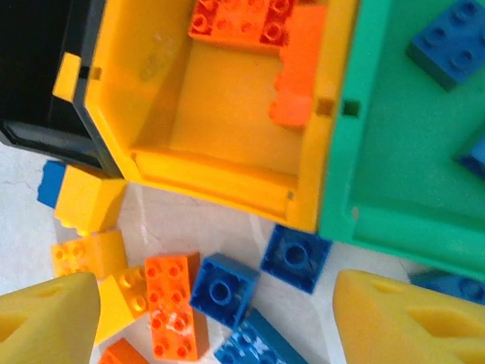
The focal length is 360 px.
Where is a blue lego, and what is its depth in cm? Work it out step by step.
Position in the image: (466, 37)
Edge pixels: (437, 17), (480, 67)
Size in the image = √((480 − 437)² + (67 − 17)²) = 66 px
Physical size ≈ 3.1 cm
Distance from the camera = focal length × physical size / size in the image = 360 × 3.1 / 66 = 16.9 cm
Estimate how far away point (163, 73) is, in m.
0.225
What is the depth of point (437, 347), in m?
0.056
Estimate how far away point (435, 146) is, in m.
0.187
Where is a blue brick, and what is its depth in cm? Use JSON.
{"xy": [255, 349], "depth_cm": 20.1}
